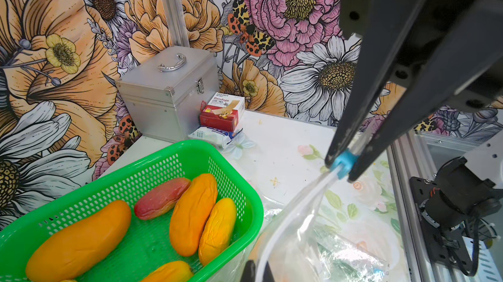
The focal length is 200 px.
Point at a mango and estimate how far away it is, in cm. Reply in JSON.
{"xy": [77, 248], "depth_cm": 33.0}
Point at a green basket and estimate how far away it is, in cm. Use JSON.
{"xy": [113, 279], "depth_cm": 35.4}
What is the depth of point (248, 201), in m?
0.369
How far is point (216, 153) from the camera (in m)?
0.431
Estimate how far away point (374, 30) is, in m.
0.094
